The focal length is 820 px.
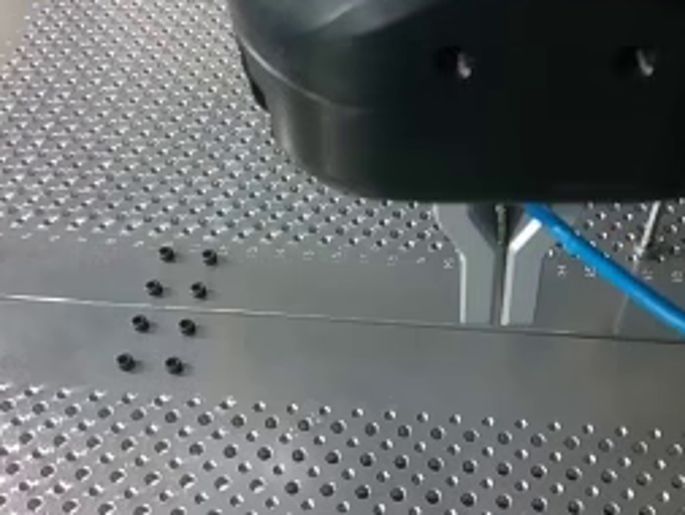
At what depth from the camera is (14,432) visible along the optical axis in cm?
51.1

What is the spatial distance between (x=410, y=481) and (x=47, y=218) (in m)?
0.335

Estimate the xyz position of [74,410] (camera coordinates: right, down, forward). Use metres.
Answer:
(-0.161, 0.093, 0.520)

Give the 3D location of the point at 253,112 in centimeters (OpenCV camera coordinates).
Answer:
(-7.3, -12.0, 69.4)

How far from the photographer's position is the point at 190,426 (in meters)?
0.504

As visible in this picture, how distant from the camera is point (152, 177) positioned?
2.128 ft

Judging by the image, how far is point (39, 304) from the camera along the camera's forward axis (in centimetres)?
57.3

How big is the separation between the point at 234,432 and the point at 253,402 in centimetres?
2.2

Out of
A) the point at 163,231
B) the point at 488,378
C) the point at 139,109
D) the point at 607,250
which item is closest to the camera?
the point at 488,378

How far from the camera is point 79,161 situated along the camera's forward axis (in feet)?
2.184

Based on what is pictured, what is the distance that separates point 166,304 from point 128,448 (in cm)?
10.3

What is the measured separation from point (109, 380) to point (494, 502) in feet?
0.812

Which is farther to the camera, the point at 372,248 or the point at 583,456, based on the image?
the point at 372,248

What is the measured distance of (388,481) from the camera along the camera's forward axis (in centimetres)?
47.0

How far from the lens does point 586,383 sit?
50.1 cm

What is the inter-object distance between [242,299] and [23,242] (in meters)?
0.168

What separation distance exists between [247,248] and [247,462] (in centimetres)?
16.7

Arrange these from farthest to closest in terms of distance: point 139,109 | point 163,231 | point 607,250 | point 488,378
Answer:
point 139,109 > point 163,231 > point 607,250 > point 488,378

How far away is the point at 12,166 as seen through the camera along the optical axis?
66.7 centimetres

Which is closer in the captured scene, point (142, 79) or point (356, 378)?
point (356, 378)

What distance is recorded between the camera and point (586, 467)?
465 millimetres

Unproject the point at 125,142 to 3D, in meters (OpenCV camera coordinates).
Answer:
(-0.170, -0.091, 0.678)
